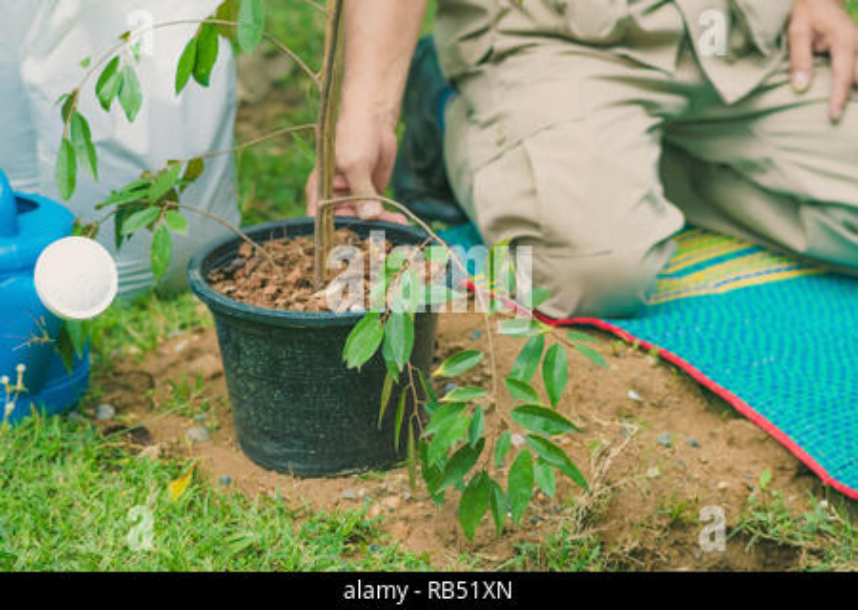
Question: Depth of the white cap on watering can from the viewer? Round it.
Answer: roughly 141 cm

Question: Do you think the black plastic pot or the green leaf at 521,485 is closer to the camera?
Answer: the green leaf

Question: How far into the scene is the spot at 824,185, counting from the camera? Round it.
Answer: roughly 190 cm

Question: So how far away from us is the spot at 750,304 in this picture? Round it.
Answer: roughly 188 cm

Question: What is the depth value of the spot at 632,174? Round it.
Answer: roughly 183 cm

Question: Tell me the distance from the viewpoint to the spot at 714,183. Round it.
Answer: roughly 204 cm

